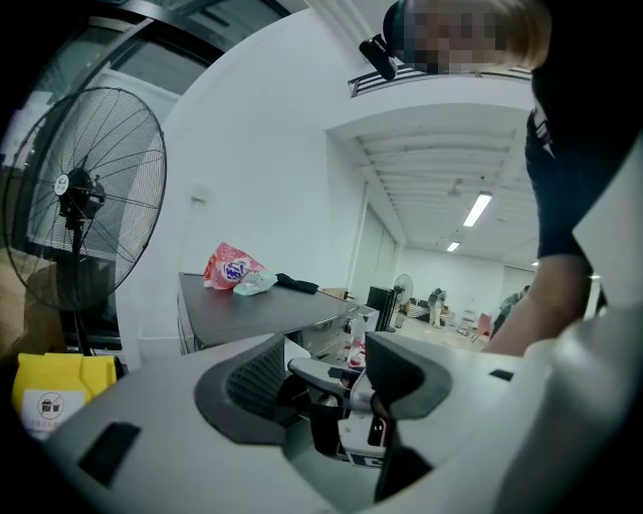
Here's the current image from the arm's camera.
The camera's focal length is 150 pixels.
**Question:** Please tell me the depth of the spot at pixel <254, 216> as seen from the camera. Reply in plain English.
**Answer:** The camera is separated from the spot at pixel <254, 216> by 1.000 metres.

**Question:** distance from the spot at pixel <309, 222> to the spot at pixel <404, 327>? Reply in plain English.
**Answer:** distance from the spot at pixel <309, 222> to the spot at pixel <404, 327> is roughly 3.605 metres

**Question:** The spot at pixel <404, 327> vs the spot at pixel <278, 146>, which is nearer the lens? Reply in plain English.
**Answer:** From the camera's viewpoint, the closer of the spot at pixel <404, 327> and the spot at pixel <278, 146> is the spot at pixel <278, 146>.

